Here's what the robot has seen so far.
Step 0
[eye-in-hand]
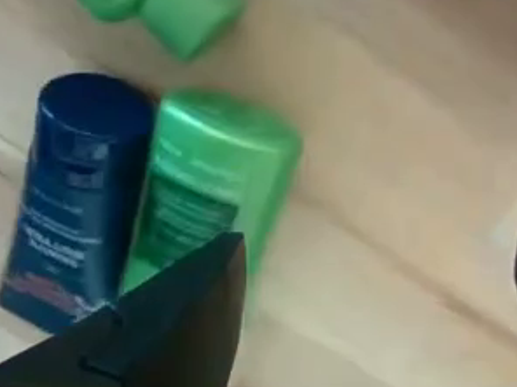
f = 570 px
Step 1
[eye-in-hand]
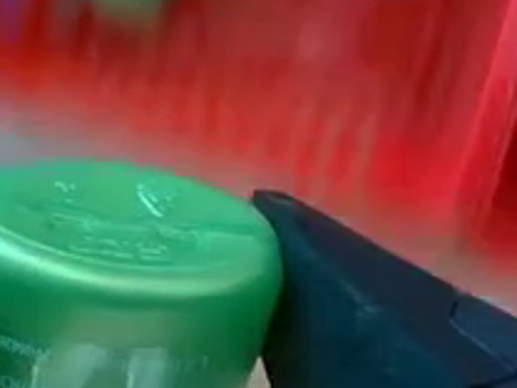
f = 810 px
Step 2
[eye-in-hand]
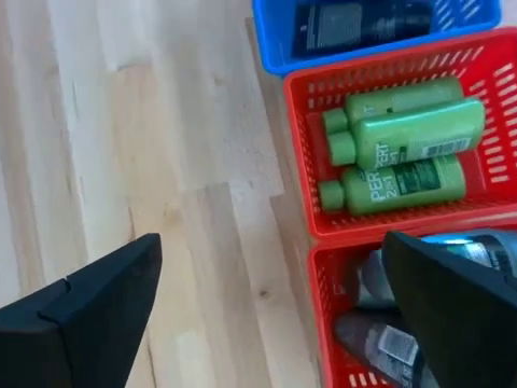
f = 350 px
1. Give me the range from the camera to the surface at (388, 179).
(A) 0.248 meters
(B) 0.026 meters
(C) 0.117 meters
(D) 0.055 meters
(A) 0.248 meters
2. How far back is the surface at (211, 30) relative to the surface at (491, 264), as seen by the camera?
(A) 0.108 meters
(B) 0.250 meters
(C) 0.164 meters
(A) 0.108 meters
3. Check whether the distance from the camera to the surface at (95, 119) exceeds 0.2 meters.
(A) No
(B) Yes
(B) Yes
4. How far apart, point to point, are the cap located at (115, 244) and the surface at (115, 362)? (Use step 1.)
0.012 meters
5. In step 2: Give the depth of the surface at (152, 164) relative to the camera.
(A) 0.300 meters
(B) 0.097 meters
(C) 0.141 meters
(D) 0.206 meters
(A) 0.300 meters
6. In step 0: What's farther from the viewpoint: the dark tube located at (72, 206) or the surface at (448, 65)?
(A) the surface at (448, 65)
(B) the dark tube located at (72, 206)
(B) the dark tube located at (72, 206)
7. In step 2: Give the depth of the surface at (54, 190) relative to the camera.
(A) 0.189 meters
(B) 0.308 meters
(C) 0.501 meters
(B) 0.308 meters
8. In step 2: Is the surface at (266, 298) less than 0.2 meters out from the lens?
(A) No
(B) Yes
(A) No
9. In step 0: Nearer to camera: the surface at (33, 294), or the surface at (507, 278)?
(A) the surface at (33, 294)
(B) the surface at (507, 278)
(B) the surface at (507, 278)
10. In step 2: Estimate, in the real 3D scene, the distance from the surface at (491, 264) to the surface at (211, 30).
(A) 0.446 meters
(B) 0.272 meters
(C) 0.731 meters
(B) 0.272 meters
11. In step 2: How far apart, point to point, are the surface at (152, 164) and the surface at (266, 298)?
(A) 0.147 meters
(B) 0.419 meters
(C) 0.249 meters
(A) 0.147 meters
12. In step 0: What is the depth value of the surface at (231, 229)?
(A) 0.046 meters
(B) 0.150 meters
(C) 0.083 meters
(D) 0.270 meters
(B) 0.150 meters
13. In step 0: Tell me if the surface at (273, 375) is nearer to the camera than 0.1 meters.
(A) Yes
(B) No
(B) No
